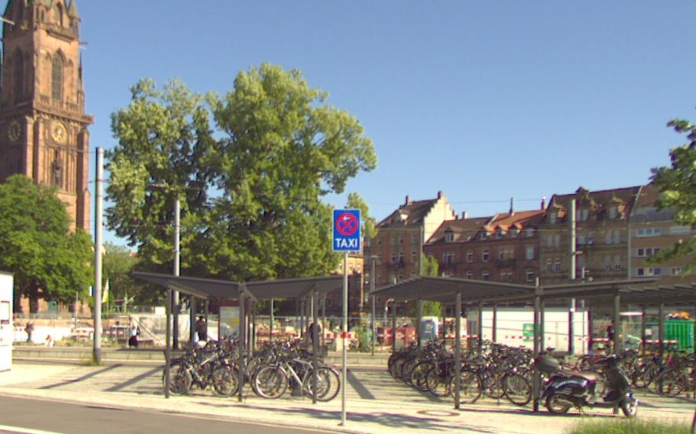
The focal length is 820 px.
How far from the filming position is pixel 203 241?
60305mm

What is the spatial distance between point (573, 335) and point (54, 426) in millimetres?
41448

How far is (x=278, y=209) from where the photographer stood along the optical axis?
189ft

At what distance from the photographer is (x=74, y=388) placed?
18.6 metres

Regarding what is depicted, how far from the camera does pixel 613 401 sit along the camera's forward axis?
16.2 m

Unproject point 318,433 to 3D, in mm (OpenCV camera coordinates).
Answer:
(-407, 2956, 11469)

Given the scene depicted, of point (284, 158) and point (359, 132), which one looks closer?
point (359, 132)

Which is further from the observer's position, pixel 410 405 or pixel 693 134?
pixel 410 405

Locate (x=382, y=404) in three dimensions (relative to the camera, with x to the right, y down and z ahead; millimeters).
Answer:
(691, 3742, 17019)

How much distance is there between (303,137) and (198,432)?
176 feet

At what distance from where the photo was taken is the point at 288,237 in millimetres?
58288

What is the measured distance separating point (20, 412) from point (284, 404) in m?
5.43

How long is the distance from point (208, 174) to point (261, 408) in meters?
51.8

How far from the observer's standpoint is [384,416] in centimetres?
1503

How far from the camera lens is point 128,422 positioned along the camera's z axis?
12.0 metres

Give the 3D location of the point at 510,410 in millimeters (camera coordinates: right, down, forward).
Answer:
(3145, 3744, 16923)

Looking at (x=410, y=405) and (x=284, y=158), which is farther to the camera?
(x=284, y=158)

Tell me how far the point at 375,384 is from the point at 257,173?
138 ft

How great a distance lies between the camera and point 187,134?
67037 mm

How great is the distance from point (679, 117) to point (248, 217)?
165ft

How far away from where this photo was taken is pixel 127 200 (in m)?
58.1

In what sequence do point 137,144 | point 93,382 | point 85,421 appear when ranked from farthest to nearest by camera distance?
point 137,144
point 93,382
point 85,421

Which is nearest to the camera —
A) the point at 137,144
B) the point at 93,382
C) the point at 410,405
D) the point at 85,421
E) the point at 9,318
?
the point at 85,421
